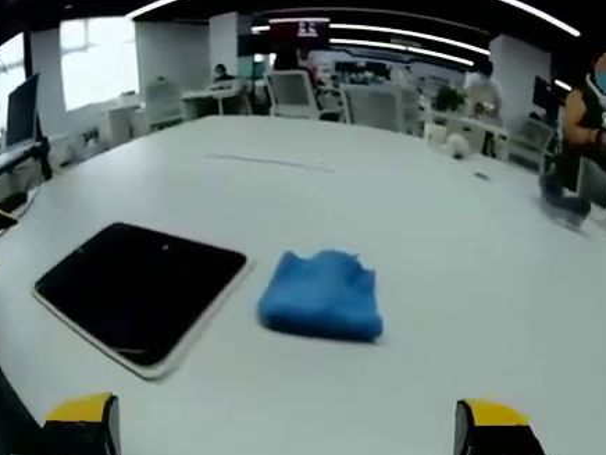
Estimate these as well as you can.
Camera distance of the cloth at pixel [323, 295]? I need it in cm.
Roughly 23.2 cm.
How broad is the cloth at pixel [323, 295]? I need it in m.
Roughly 0.094 m.
